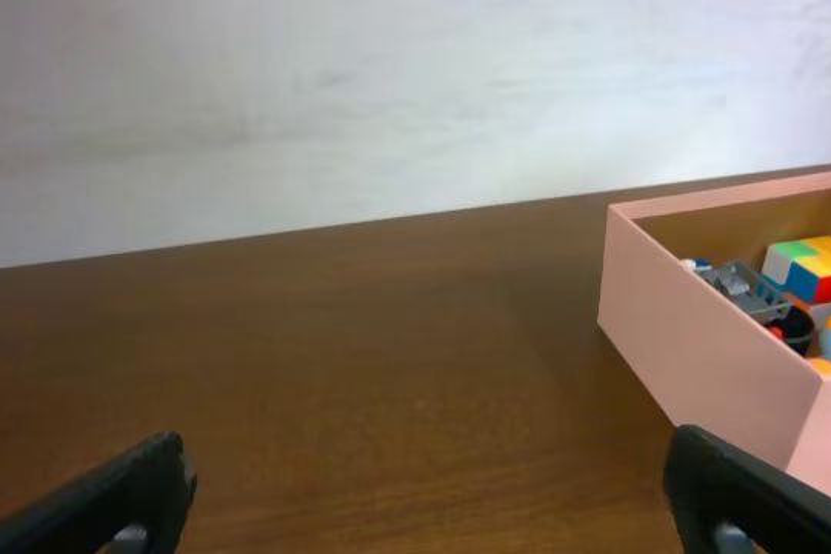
Input: How much more must the gripper move forward for its fingers to be level with the multicoloured cube? Roughly is fine.
Output: about 25 cm
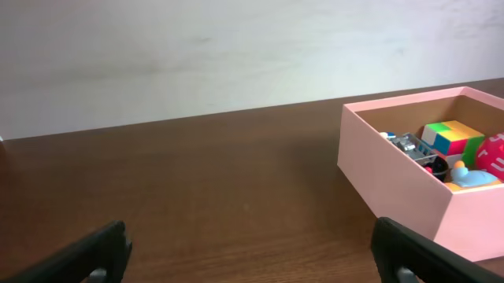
Input: How much more must the gripper move forward for its fingers to be level with the multicoloured cube? Roughly is fine.
Output: about 24 cm
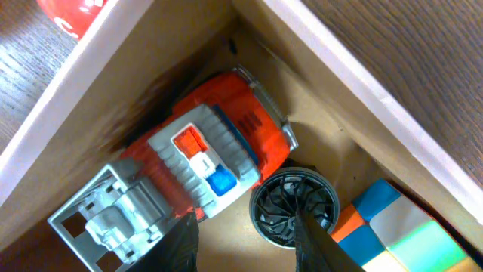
Input: How much more must the gripper move forward for its fingers to be level with the small black wheel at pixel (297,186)? Roughly is fine.
Output: about 4 cm
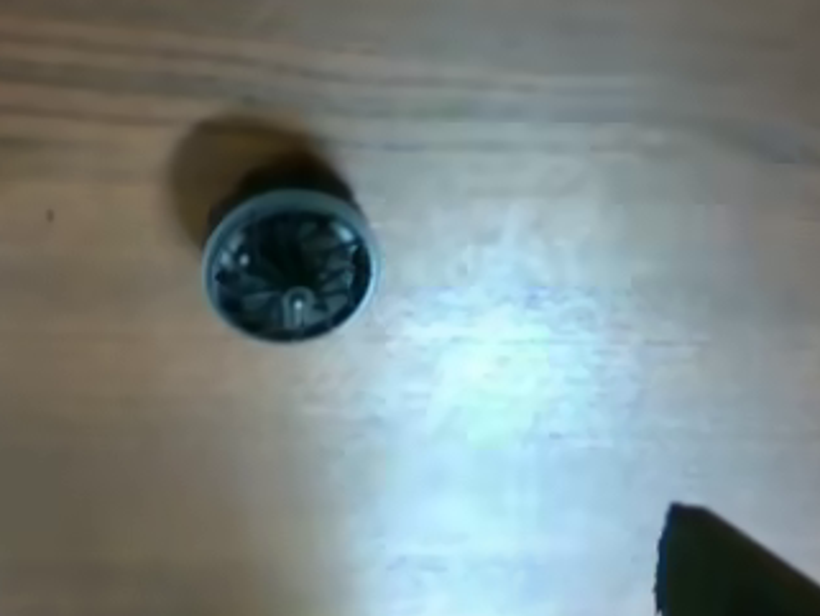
Input: How much more must the gripper move forward for its fingers to be level with the small black wheel? Roughly is fine.
Output: about 14 cm
